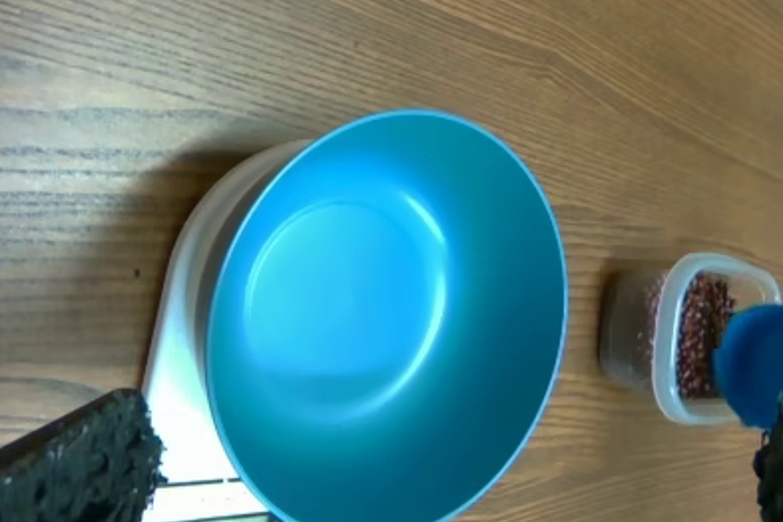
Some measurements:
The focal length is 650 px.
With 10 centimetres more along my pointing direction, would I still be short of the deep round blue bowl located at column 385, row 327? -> yes
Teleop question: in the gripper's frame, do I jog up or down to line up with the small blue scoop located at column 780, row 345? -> down
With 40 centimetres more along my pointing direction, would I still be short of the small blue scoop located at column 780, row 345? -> no
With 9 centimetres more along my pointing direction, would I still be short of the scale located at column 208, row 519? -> yes
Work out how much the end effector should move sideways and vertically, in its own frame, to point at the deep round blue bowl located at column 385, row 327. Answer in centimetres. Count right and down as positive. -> [-4.3, 12.3]
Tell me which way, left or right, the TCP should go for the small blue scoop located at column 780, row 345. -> right
